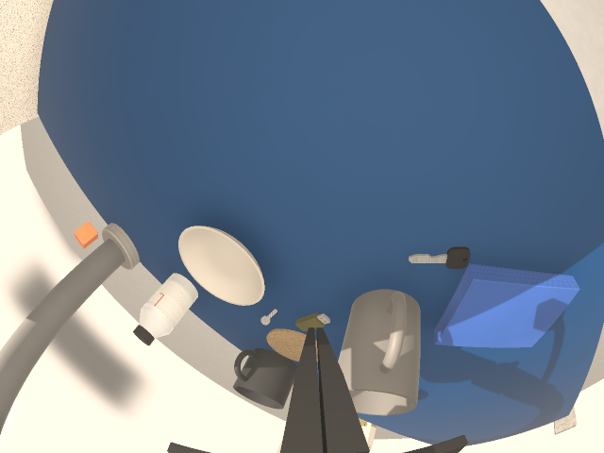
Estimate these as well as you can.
Q: Seen from the camera, which is farther off, the key near (447, 259) or the plug near (312, 321)? Answer in a sentence.
A: The plug is the farther one.
Q: The box near (503, 307) — depth? Tell me briefly.
A: About 158 mm.
Q: How far is the bolt near (266, 318) from where the picture was taken? Tell me briefly.
A: Looks like 294 mm.
